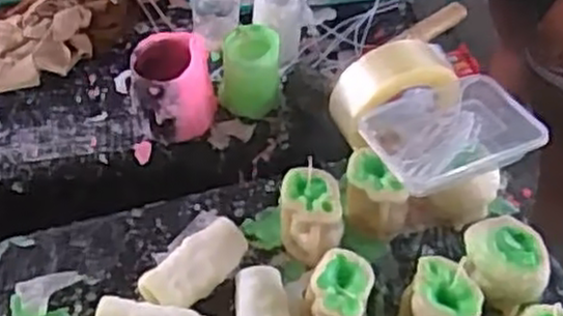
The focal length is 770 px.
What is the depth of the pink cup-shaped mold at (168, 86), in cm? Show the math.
Edges: (178, 30), (177, 143)
Actual size ~ 13.3 cm
Size in pixels = sqrt((178 - 177)**2 + (143 - 30)**2) = 113 px
Distance = focal length * actual size / size in pixels = 770 * 13.3 / 113 = 90.6 cm
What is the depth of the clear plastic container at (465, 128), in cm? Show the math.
Edges: (381, 160), (526, 108)
Actual size ~ 15.5 cm
Size in pixels = sqrt((526 - 381)**2 + (160 - 108)**2) = 154 px
Distance = focal length * actual size / size in pixels = 770 * 15.5 / 154 = 77.5 cm
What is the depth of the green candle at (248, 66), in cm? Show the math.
Edges: (256, 23), (245, 120)
Actual size ~ 11.6 cm
Size in pixels = sqrt((256 - 245)**2 + (120 - 23)**2) = 98 px
Distance = focal length * actual size / size in pixels = 770 * 11.6 / 98 = 91.1 cm
